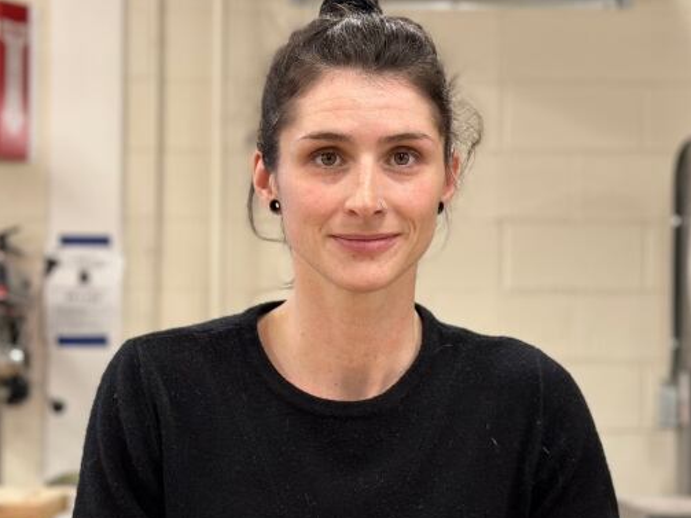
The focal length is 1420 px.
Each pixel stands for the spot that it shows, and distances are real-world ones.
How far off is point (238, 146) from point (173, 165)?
20 cm

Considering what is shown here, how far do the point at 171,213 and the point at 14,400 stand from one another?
0.69 metres

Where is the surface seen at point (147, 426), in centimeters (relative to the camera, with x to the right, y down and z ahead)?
(-19, 16, 138)

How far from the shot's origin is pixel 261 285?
4.13 metres

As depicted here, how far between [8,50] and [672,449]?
2200 millimetres

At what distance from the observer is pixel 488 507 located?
1362mm

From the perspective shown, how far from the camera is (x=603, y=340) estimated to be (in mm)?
4038

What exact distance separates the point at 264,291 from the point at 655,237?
1.13m

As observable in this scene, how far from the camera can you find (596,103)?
4.06 metres

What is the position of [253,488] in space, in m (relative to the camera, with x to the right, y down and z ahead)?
(-0.09, 0.22, 1.34)

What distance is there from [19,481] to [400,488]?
292 cm

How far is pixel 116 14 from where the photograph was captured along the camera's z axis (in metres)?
4.12

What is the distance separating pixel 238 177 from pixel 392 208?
2827mm

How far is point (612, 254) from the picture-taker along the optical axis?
159 inches

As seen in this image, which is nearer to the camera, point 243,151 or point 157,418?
point 157,418

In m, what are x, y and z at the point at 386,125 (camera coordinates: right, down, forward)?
(0.04, -0.12, 1.32)

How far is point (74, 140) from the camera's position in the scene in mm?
4118

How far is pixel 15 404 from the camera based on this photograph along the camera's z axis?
13.3ft

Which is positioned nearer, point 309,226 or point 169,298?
point 309,226

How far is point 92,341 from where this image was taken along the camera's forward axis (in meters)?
4.08

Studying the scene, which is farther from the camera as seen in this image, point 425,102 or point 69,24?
point 69,24
